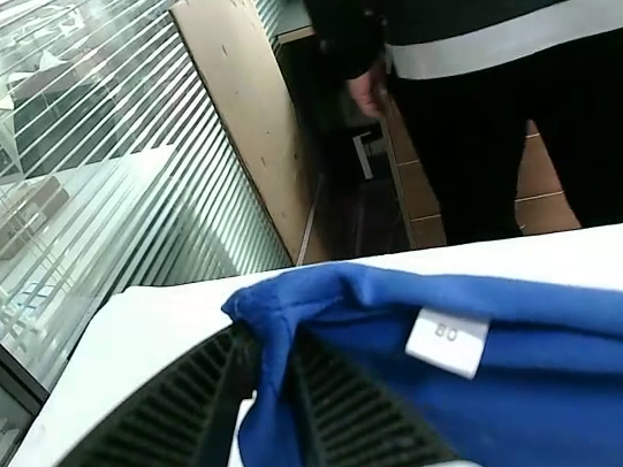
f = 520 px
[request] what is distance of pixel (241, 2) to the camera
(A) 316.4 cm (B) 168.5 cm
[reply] (B)
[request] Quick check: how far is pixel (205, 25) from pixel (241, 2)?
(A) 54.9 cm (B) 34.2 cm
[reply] (B)
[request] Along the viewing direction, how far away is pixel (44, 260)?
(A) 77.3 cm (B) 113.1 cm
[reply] (A)
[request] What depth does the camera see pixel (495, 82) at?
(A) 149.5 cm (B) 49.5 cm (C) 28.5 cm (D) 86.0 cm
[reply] (D)
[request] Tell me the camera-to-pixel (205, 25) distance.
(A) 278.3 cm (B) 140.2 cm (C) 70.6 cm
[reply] (B)
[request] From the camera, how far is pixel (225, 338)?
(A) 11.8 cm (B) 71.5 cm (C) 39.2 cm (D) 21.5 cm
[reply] (A)
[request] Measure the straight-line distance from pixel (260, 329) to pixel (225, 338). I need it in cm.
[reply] 1.0 cm.
